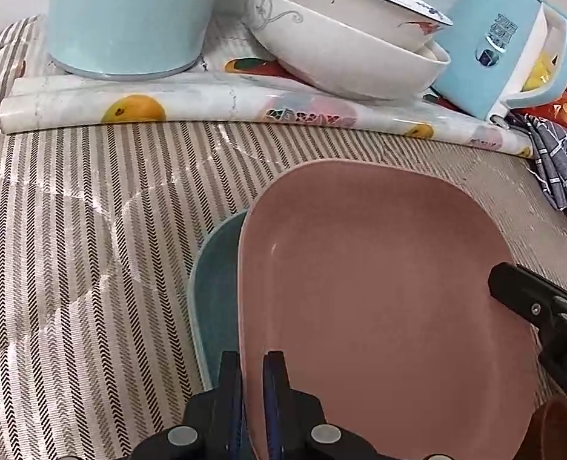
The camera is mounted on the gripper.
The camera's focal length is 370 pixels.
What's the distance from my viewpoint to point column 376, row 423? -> 5.4 in
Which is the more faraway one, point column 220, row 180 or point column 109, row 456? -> Point column 220, row 180
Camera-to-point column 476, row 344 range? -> 6.6 in
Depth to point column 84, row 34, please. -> 7.8 in
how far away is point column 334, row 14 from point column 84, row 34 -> 6.9 in
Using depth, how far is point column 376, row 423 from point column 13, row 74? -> 12.5 in
